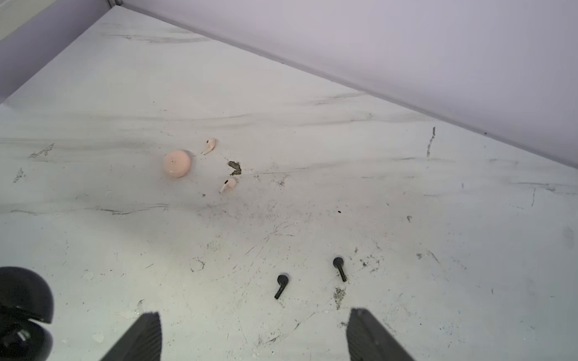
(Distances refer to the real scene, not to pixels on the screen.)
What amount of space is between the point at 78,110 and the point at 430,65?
2.292ft

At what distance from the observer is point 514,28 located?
1.500 ft

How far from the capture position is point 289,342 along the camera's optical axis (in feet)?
1.285

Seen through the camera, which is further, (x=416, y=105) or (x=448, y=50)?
(x=416, y=105)

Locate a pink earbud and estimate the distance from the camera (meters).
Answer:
[211,145], 0.511 meters

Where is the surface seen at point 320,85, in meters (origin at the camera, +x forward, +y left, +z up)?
(0.608, -0.062, 0.191)

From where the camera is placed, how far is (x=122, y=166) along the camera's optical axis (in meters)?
0.477

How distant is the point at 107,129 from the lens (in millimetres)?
508

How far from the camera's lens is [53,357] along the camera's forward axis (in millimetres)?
345

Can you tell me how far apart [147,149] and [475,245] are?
575mm

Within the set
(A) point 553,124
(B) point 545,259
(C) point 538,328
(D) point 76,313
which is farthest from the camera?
(A) point 553,124

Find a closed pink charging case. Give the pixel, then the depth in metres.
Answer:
(176,164), 0.470 metres

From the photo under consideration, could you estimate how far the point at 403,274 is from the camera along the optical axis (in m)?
0.452

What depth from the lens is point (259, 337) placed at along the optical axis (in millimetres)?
390

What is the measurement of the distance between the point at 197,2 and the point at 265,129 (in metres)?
0.353

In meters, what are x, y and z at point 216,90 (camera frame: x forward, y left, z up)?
(0.577, 0.158, 0.181)

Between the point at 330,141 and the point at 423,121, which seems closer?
the point at 330,141

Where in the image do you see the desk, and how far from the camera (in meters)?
(461, 333), 0.426 meters

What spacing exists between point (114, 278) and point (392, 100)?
1.993 feet

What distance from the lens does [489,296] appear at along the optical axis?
0.452 meters
